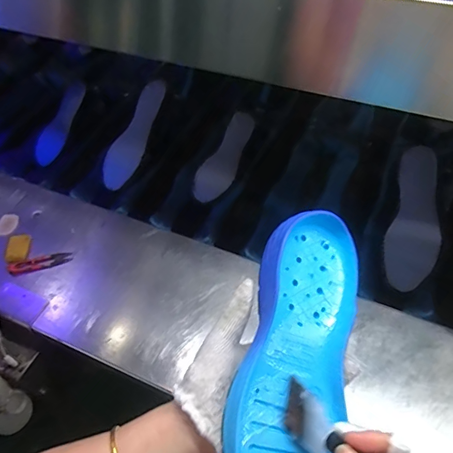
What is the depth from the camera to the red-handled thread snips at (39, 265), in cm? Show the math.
Edges: (7, 270), (73, 256)
True size across the line of sight ≈ 11.1 cm
Apparent size = sqrt((73 - 7)^2 + (270 - 256)^2) = 67 px
Focal length ≈ 410 px
Depth = focal length * true size / apparent size = 410 * 11.1 / 67 = 67.9 cm
